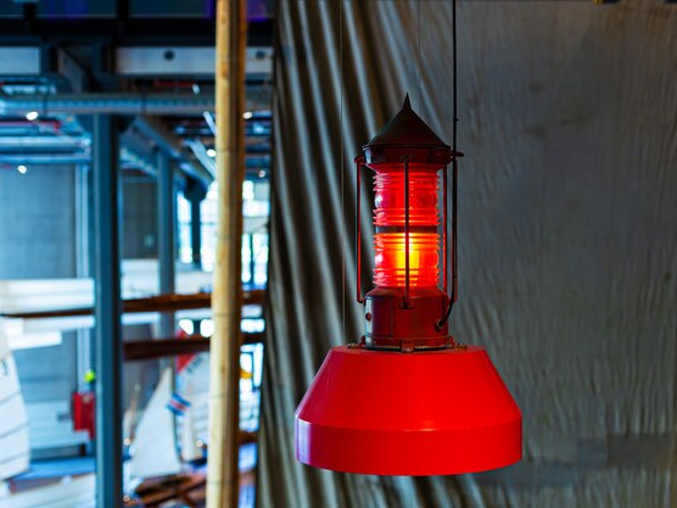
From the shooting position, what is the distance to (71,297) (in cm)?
1086

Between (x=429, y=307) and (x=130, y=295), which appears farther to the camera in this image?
(x=130, y=295)

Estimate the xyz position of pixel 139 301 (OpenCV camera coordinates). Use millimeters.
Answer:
(-1535, 366, 7143)

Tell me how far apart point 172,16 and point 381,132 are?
14.2ft

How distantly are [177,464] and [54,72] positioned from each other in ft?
23.6

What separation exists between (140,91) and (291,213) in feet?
15.6

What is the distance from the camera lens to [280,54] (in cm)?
253

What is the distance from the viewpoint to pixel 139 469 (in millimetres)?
11387

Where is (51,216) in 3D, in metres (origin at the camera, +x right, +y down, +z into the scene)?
(-4.22, -0.55, 13.62)

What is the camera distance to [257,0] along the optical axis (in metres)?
4.73

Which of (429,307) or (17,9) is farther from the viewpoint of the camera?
(17,9)

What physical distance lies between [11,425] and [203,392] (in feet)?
13.8

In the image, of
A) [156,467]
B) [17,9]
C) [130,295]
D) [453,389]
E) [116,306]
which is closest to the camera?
[453,389]

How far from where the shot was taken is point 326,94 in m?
2.51

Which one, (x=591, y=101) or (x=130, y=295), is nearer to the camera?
(x=591, y=101)

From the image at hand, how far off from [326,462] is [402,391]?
0.12 metres

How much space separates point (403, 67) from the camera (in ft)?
8.17

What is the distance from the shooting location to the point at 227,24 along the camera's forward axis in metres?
2.11

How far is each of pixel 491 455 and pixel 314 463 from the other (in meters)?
0.20

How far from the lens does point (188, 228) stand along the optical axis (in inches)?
645

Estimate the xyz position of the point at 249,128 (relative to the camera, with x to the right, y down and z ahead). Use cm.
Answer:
(-101, -142, 1048)

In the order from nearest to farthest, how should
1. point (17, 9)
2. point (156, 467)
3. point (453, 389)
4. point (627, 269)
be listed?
point (453, 389)
point (627, 269)
point (17, 9)
point (156, 467)

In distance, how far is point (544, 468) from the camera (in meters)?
2.41
